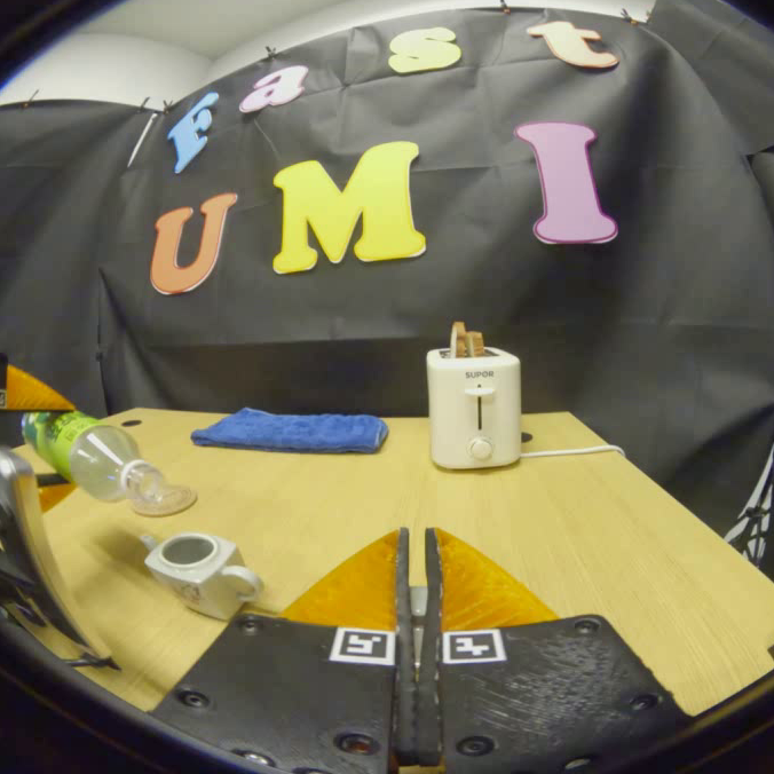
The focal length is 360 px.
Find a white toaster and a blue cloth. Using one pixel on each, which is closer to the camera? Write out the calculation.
White toaster: pixel (472, 380), depth ≈ 44.8 cm
Blue cloth: pixel (253, 428), depth ≈ 60.3 cm
Comparison: 44.8 < 60.3
Answer: white toaster
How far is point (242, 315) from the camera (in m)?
0.75
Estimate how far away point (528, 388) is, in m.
0.69
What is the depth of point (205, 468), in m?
0.46
